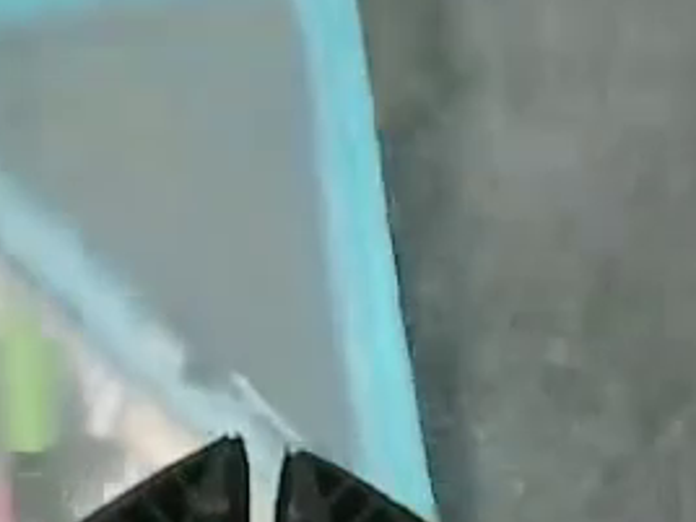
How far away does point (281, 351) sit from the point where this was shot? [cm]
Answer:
28.1 centimeters.
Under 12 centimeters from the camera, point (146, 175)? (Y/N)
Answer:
N
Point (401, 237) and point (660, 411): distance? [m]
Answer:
Around 0.082 meters.
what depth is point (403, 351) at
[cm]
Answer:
Somewhere near 28.7 centimeters.
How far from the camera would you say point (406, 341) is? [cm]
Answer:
About 28.7 centimeters.
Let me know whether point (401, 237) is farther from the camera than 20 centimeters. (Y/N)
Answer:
Y
